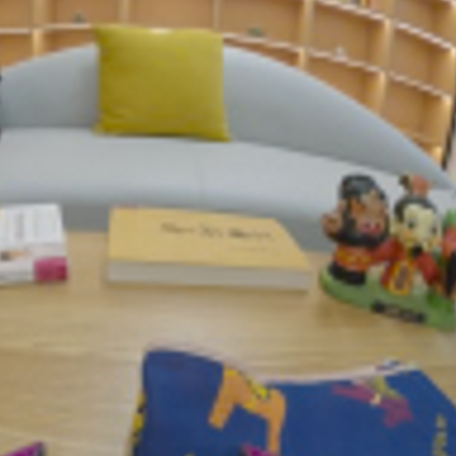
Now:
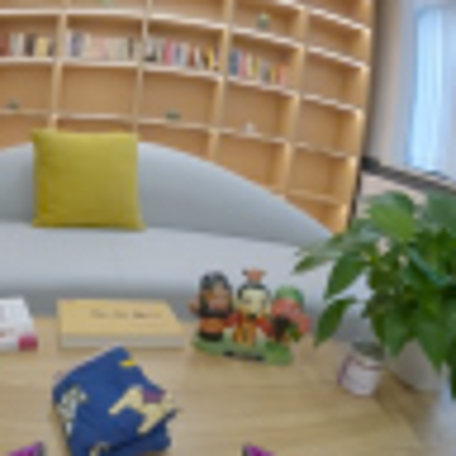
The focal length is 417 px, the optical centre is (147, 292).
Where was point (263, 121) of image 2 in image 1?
[354, 47]
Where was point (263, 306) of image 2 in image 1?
[432, 235]
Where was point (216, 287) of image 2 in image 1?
[365, 196]
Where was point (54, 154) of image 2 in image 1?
[122, 50]
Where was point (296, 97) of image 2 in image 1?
[388, 24]
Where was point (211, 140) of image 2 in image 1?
[299, 60]
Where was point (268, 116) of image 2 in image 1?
[358, 43]
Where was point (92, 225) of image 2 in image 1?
[167, 133]
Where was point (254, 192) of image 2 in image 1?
[358, 110]
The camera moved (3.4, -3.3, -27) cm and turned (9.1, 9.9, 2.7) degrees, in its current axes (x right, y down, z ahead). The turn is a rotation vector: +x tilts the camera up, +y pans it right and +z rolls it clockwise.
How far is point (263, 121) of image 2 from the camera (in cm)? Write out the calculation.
In image 1: (354, 47)
Lens distortion: too large to triangulate
Estimated depth ≈ 296.2 cm
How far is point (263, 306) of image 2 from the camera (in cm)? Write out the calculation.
In image 1: (432, 235)
Lens distortion: too large to triangulate
Estimated depth ≈ 66.5 cm
